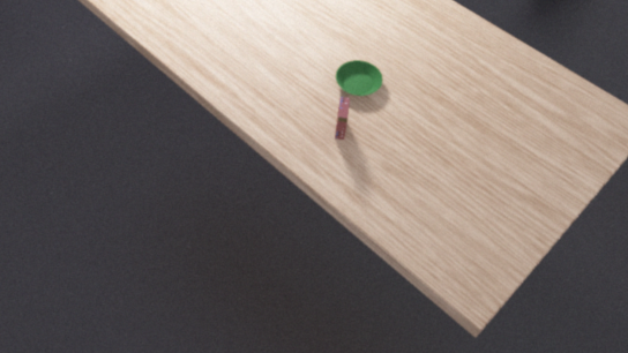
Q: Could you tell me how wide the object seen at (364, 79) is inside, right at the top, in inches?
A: 3.3 inches.
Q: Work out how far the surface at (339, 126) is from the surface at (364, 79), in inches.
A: 6.2 inches.
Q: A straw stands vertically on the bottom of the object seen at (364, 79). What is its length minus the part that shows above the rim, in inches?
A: 0.6 inches.
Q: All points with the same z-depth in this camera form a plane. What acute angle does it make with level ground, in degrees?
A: 33 deg.
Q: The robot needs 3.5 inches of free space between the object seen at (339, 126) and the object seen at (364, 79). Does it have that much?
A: No.
